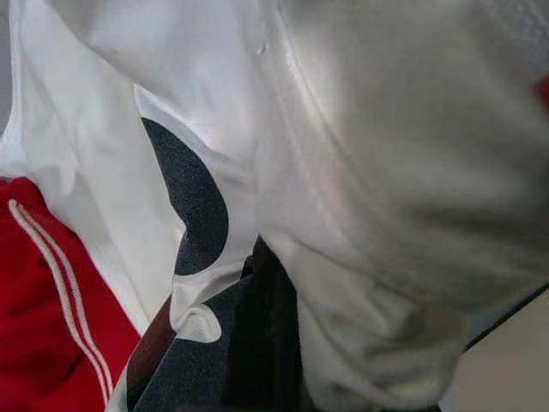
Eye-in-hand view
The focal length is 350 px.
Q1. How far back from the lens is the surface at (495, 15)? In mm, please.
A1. 81 millimeters.

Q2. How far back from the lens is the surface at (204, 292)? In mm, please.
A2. 92 millimeters.

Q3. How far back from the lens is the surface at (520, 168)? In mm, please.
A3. 81 millimeters.

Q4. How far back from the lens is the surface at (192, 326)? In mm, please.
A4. 71 millimeters.

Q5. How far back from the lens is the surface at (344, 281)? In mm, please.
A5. 65 millimeters.

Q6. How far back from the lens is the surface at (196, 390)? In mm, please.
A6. 61 millimeters.

